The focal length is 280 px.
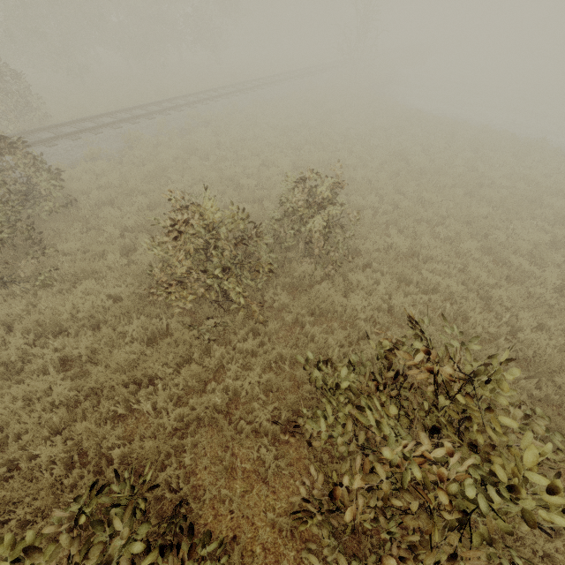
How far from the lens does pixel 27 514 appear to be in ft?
11.8

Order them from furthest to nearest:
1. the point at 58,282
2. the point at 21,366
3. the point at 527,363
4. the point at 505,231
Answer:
the point at 505,231
the point at 58,282
the point at 527,363
the point at 21,366

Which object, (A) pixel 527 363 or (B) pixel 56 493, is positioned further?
(A) pixel 527 363

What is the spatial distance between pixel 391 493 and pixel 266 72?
1237 inches

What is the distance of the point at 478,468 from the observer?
2078 millimetres

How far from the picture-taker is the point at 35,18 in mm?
16828

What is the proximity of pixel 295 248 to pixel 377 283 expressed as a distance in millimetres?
2407

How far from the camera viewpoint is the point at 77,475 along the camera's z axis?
13.2 feet

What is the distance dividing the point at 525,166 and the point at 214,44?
2515 centimetres

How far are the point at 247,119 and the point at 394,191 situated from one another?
11.4 m

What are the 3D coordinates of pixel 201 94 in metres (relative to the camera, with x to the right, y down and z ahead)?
(-5.42, -12.60, 18.97)

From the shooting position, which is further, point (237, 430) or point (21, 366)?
point (21, 366)

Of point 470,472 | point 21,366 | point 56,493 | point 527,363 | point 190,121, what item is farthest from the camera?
point 190,121

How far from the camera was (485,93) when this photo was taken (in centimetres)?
2645

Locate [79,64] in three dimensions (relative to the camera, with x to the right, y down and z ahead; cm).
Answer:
(-1353, -1453, 1878)

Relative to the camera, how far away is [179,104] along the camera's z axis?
16125mm

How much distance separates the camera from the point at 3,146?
696 cm

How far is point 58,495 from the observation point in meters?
3.89

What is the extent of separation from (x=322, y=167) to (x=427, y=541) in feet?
40.8

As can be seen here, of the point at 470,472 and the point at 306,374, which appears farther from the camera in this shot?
the point at 306,374
